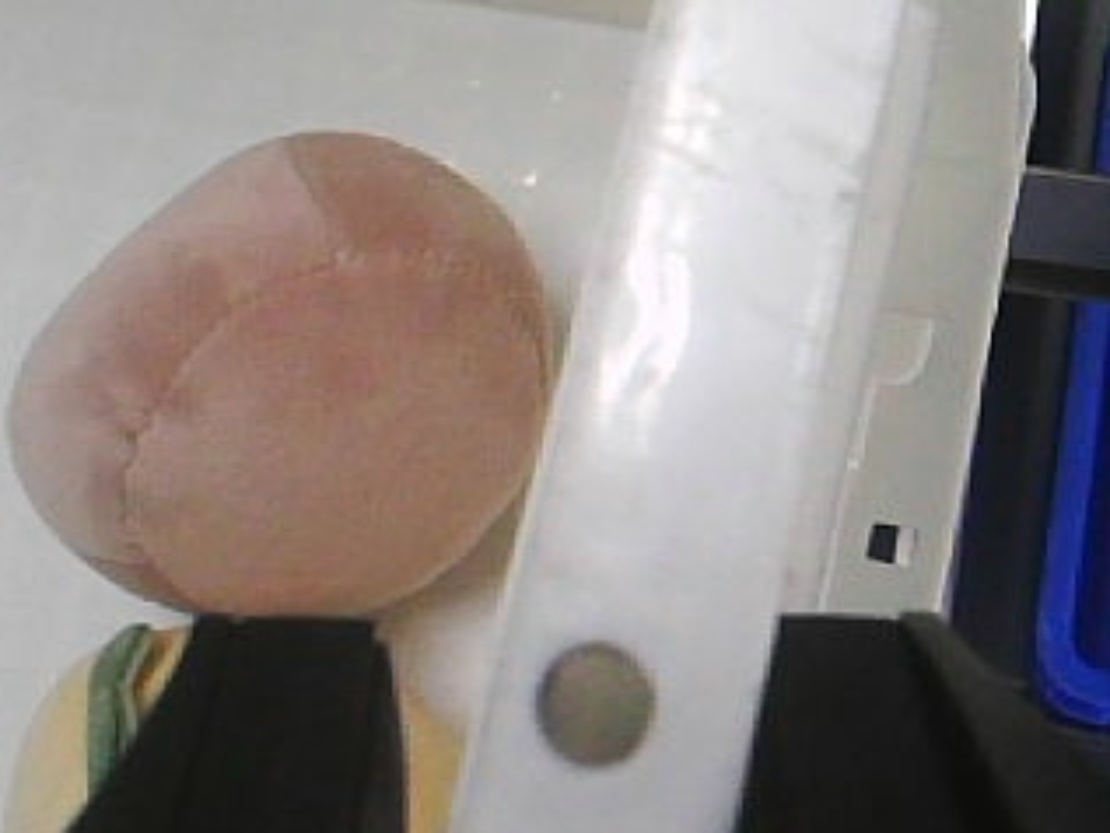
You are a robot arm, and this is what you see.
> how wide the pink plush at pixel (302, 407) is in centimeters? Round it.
roughly 9cm
